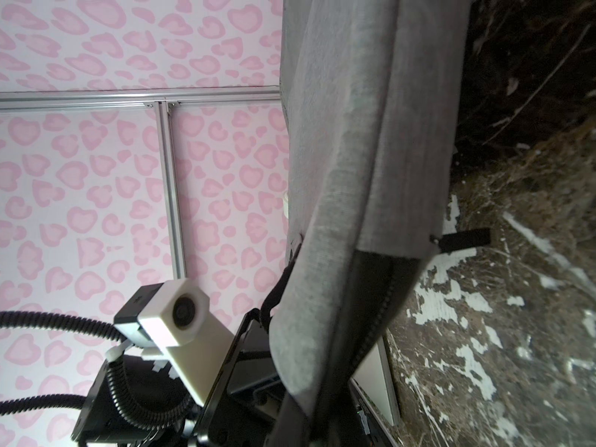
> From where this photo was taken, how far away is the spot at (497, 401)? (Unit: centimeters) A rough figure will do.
17 centimeters
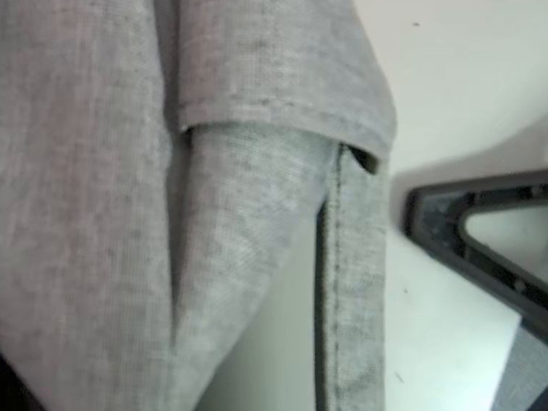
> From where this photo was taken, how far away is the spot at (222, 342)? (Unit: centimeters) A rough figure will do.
9 centimeters
